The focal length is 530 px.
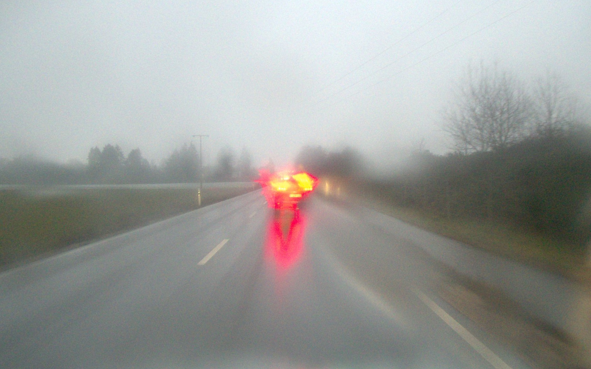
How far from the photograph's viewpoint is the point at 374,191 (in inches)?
1885

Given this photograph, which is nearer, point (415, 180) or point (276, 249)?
point (276, 249)

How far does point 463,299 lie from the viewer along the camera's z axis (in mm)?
7384

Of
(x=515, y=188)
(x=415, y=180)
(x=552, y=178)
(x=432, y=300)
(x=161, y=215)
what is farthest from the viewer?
(x=415, y=180)

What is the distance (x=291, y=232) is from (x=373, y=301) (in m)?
14.7

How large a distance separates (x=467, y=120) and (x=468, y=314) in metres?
23.4

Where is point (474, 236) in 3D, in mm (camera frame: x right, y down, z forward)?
(5584, 1550, 16421)

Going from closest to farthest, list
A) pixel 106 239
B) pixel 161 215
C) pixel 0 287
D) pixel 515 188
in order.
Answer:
pixel 0 287 < pixel 106 239 < pixel 515 188 < pixel 161 215

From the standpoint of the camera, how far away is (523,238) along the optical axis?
1541cm

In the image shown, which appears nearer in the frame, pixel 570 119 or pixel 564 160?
pixel 564 160

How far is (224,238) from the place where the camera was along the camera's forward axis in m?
13.4

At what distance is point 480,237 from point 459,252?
3.42 meters

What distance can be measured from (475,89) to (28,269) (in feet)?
74.7

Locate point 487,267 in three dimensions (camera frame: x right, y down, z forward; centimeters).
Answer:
(399, 165, 1088)

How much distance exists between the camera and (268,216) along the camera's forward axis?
70.5ft

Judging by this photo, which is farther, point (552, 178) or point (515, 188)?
point (515, 188)

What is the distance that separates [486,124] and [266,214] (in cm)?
1259

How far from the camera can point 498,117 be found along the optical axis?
2619cm

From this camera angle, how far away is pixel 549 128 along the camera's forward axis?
31.1m

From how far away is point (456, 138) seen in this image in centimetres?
2743

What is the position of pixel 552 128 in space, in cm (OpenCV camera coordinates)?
(1533, -319, 3111)

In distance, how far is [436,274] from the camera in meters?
9.31

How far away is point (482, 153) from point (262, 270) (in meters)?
20.5
